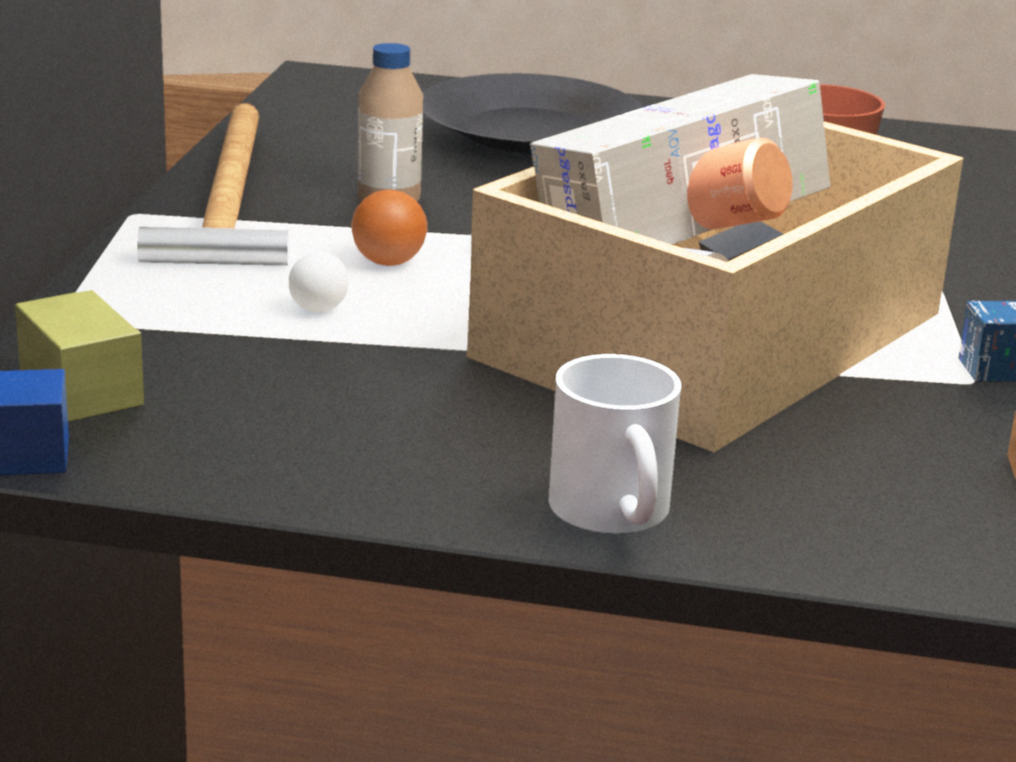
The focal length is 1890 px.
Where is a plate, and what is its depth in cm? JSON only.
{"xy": [522, 107], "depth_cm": 178.0}
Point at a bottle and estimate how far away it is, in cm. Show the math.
Pixel: (390, 125)
Edge pixels: (358, 121), (421, 122)
Apparent span = √((421 − 358)² + (122 − 121)²) = 63 px
Physical span ≈ 5.1 cm
Depth = focal length × physical span ÷ apparent span = 1890 × 5.1 ÷ 63 = 153.0 cm
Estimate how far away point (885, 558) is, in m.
1.06
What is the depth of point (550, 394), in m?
1.23
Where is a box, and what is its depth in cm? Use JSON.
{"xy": [666, 148], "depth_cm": 121.8}
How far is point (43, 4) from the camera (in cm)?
162.5
